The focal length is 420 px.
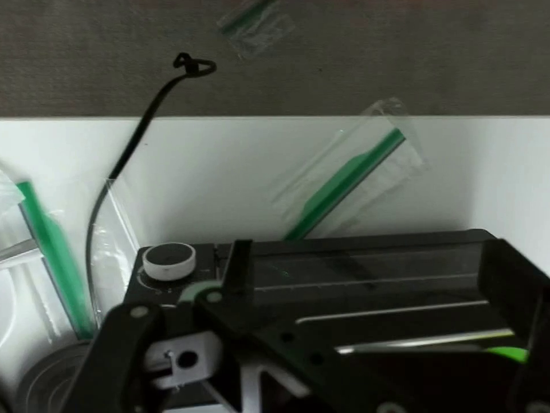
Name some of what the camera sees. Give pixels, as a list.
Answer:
- cord (133, 137)

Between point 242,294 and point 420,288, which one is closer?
point 242,294

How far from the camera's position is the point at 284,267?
1.239 feet

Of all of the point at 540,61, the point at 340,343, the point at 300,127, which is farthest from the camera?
the point at 540,61

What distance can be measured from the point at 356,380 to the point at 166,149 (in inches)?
14.01

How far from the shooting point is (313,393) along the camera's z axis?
0.076m

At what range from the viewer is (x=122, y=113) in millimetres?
1145

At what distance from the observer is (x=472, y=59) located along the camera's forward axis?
1264 mm

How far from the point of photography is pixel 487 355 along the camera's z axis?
0.305 ft

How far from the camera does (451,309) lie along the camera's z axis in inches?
10.22

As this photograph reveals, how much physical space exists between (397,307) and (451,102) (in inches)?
47.28

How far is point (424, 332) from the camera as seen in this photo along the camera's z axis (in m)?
0.245

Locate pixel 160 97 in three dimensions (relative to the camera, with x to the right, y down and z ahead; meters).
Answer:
(-0.106, -0.101, 0.395)

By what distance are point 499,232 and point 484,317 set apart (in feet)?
0.854

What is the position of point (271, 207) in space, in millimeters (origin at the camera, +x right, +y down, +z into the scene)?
(-4, 1, 430)

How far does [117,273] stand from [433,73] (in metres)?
1.149

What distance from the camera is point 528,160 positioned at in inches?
17.92

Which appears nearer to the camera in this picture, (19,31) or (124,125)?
(124,125)
